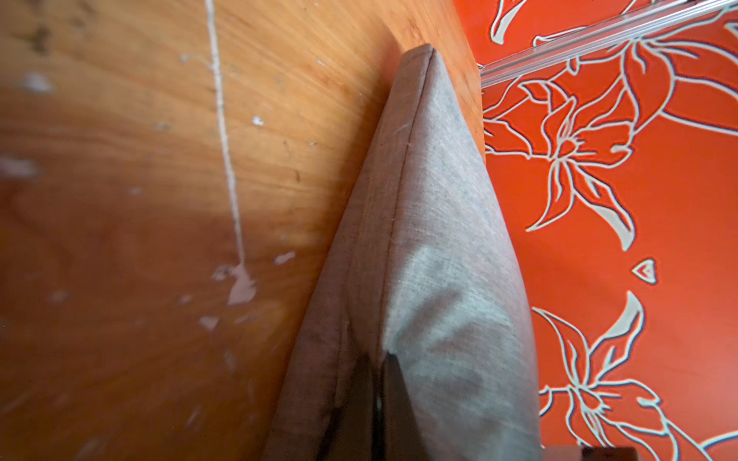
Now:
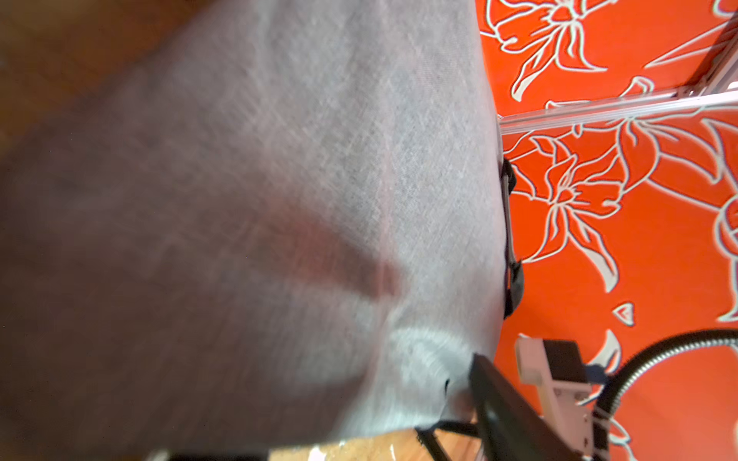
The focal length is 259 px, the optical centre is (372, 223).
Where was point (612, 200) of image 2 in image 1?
[622, 144]
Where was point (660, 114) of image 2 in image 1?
[673, 27]
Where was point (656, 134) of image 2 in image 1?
[669, 53]
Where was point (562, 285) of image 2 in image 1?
[573, 250]
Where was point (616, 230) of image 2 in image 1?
[629, 178]
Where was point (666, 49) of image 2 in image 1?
out of view
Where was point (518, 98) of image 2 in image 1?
[499, 40]
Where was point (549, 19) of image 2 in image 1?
out of view
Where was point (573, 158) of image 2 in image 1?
[572, 101]
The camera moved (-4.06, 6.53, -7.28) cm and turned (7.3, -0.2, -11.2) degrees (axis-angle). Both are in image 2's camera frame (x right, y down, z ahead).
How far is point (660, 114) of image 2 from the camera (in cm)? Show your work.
Same point in image 1: (673, 27)
Lens distortion: small, but non-square pixels can throw off triangulation
Depth by eye ~ 56.8 cm
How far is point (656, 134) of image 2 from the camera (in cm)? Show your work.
Same point in image 1: (669, 53)
Lens distortion: small, but non-square pixels can throw off triangulation
Depth by eye ~ 56.4 cm
